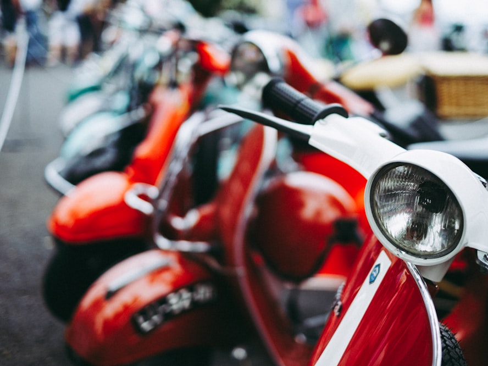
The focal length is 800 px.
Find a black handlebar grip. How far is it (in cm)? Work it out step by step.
Pixel: (297, 103)
Edges: (264, 91), (346, 116)
Size in pixels = √((346 - 264)² + (116 - 91)²) = 86 px
Real size ≈ 13.8 cm
Depth = focal length × real size / size in pixels = 800 × 13.8 / 86 = 128.4 cm
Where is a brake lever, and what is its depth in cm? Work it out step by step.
Pixel: (273, 122)
Edges: (220, 105), (310, 134)
Size in pixels = √((310 - 220)² + (134 - 105)²) = 95 px
Real size ≈ 14.3 cm
Depth = focal length × real size / size in pixels = 800 × 14.3 / 95 = 120.4 cm
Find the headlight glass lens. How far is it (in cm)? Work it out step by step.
Pixel: (416, 210)
Edges: (378, 172), (452, 249)
Size in pixels = √((452 - 378)² + (249 - 172)²) = 107 px
Real size ≈ 14.7 cm
Depth = focal length × real size / size in pixels = 800 × 14.7 / 107 = 109.9 cm
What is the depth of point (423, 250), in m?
1.10
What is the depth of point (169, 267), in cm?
176.8
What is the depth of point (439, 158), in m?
1.07
